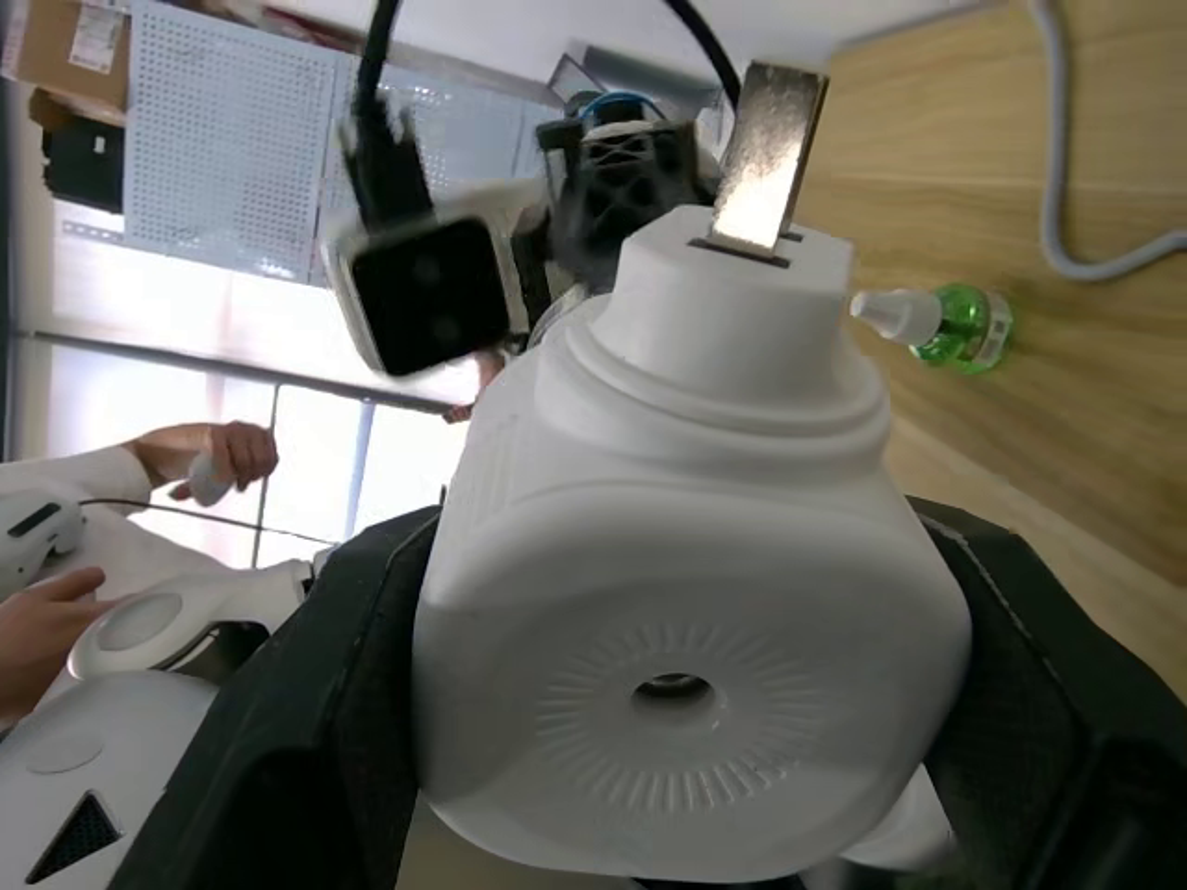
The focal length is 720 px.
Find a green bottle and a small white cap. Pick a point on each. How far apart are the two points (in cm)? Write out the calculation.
Green bottle: at (957, 325), depth ≈ 37.6 cm
Small white cap: at (909, 316), depth ≈ 37.4 cm
Offset across the image ≈ 2.7 cm
Depth offset = 37.6 - 37.4 = 0.2 cm
Total distance = √(offset across the image² + depth offset²) = √(2.7² + 0.2²) = 2.7 cm
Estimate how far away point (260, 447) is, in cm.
90.2
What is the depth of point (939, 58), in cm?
47.6
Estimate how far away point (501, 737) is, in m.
0.077
